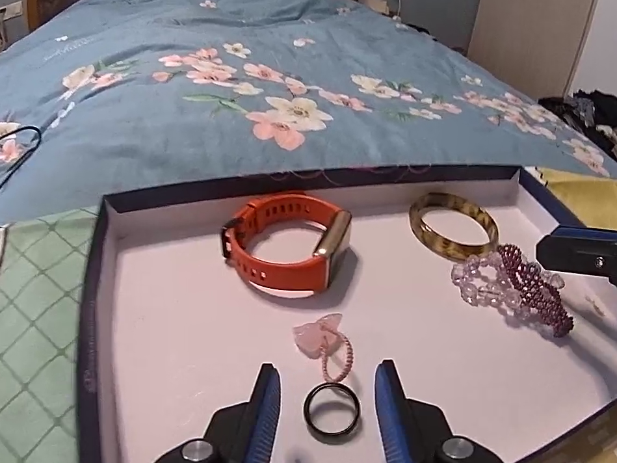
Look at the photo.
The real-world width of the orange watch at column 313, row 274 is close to 7 cm.
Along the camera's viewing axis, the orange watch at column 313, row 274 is 19 cm out.
